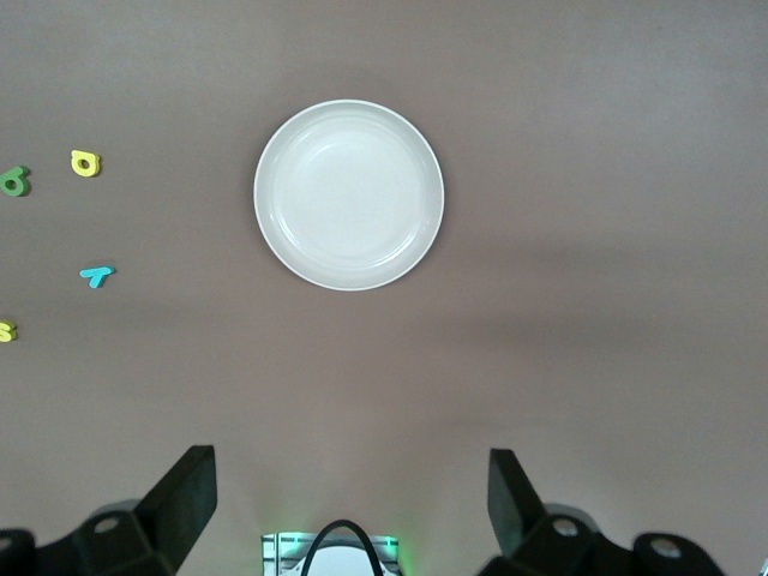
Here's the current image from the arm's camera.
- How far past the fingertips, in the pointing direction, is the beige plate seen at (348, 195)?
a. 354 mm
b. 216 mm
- a
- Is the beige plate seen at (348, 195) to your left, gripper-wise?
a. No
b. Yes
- b
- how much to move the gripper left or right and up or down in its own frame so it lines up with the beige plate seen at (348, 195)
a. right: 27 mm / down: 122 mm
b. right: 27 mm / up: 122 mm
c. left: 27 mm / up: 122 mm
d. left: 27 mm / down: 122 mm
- c
